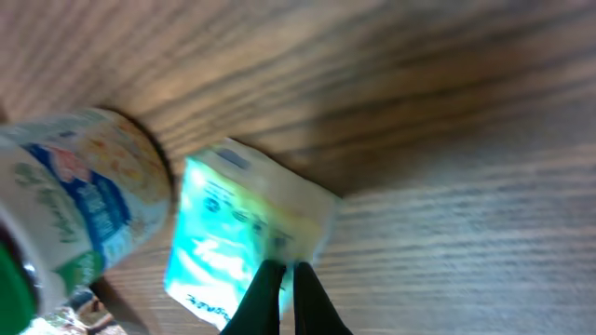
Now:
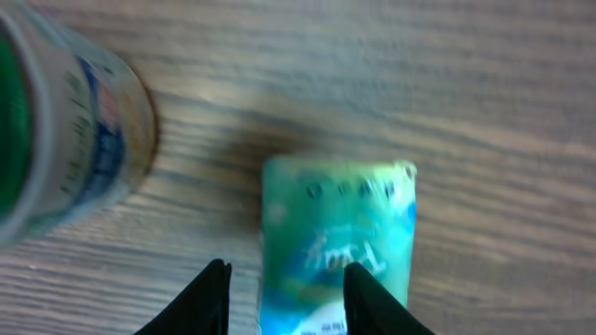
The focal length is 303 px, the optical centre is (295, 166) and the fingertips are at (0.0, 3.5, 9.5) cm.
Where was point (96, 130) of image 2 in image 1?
[64, 190]
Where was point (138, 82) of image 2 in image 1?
[115, 120]
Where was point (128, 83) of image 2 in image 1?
[97, 130]
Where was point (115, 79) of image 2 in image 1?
[77, 137]
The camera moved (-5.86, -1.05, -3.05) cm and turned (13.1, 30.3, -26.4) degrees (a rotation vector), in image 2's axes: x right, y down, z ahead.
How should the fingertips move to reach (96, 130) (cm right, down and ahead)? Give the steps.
In image 1: (64, 190)
Lens distortion: small
With the camera's turn undone = (64, 190) rotated by (-13.1, -30.3, 26.4) degrees = (-418, 40)
Disparity in x = -418 − 96 = -514 px
Pixels from centre = -418 − 295 = -713 px
Depth = (focal length × move right − pixels from centre × move ahead) / disparity = (303 × (-5.86) − (-713) × (-3.05)) / (-514) = (-1775.58 − 2174.65) / (-514) = -3950.23 / (-514) = 7.7 cm
Right of the camera = (x − centre x) × depth / focal length = (96 − 295) × 7.7 / 303 = -5.1 cm
Down from the camera = (y − centre y) × depth / focal length = (130 − 166) × 7.7 / 303 = -0.9 cm
From the fingertips = (right, down, depth) − fingertips = (-5.1, -0.9, 7.7) − (0.0, 3.5, 9.5) = (-5.1, -4.4, -1.8) cm
Between the fingers? no
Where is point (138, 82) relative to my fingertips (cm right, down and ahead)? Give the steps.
In image 1: (115, 120)
Lens distortion: small
With the camera's turn undone = (115, 120) rotated by (-13.1, -30.3, 26.4) degrees = (-150, 11)
Disparity in x = -150 − 138 = -288 px
Pixels from centre = -150 − 295 = -445 px
Depth = (focal length × move right − pixels from centre × move ahead) / disparity = (303 × (-5.86) − (-445) × (-3.05)) / (-288) = (-1775.58 − 1357.25) / (-288) = -3132.83 / (-288) = 10.9 cm
Right of the camera = (x − centre x) × depth / focal length = (138 − 295) × 10.9 / 303 = -5.6 cm
Down from the camera = (y − centre y) × depth / focal length = (82 − 166) × 10.9 / 303 = -3.0 cm
From the fingertips = (right, down, depth) − fingertips = (-5.6, -3.0, 10.9) − (0.0, 3.5, 9.5) = (-5.6, -6.5, 1.4) cm
Between the fingers? no
